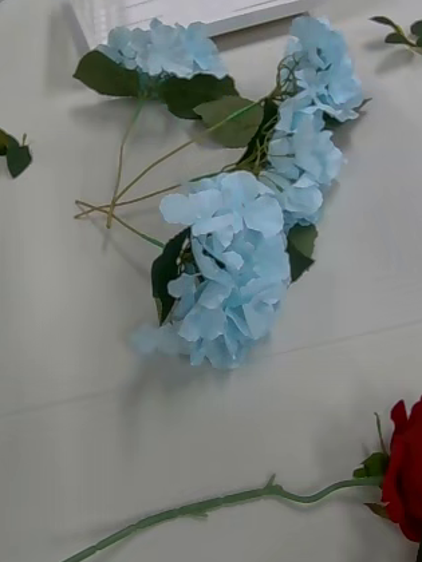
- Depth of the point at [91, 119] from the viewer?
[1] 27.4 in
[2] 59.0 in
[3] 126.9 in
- 1
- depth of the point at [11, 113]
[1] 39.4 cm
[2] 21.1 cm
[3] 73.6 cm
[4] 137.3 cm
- 3
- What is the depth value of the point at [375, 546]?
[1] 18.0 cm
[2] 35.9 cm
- 2
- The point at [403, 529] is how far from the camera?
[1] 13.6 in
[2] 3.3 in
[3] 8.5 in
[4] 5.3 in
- 1
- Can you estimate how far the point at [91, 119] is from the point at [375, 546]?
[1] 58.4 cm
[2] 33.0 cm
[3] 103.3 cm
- 1
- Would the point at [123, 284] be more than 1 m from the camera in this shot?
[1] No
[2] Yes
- 1
